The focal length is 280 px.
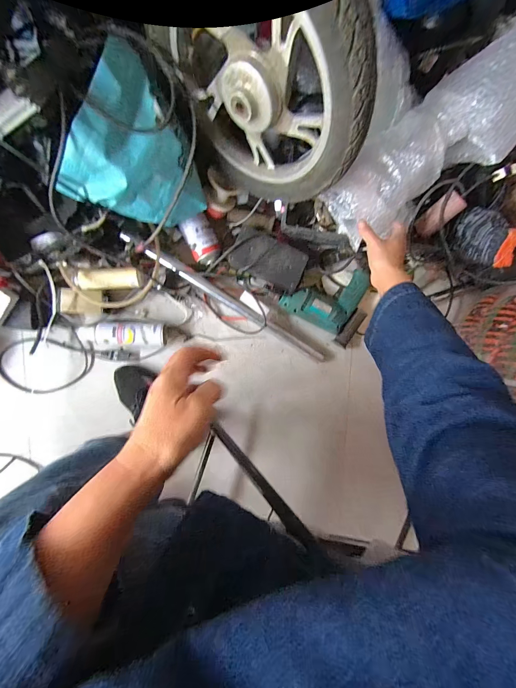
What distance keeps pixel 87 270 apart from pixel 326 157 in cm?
51.8

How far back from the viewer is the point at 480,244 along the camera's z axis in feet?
2.007

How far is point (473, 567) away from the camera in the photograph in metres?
0.120

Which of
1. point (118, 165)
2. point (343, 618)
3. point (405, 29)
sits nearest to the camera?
point (343, 618)

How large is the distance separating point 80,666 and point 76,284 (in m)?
0.629

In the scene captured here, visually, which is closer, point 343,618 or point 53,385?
point 343,618

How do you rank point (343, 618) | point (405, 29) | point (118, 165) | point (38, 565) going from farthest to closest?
point (405, 29) > point (118, 165) > point (38, 565) > point (343, 618)

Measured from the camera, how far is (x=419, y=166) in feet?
1.638

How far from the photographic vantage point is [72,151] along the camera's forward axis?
42.8cm

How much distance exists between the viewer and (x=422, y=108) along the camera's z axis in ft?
1.628

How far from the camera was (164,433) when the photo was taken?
211 millimetres

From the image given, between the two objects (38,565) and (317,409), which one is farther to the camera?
(317,409)

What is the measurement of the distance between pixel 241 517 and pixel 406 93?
72.7 centimetres

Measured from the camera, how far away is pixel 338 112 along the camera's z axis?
36.1 centimetres

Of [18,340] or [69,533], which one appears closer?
[69,533]

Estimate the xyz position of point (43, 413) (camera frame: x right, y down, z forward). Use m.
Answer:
(-0.526, 0.171, 0.696)

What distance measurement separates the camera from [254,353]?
0.718 meters

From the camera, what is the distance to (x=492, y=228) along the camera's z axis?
58.8 cm

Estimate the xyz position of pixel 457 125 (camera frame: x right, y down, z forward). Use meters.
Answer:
(0.336, -0.367, 0.478)

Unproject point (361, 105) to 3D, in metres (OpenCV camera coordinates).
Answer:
(0.125, -0.288, 0.342)

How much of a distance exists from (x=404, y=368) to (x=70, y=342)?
688 millimetres

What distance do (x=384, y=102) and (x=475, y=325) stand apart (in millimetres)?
514

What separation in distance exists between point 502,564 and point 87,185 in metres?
0.629
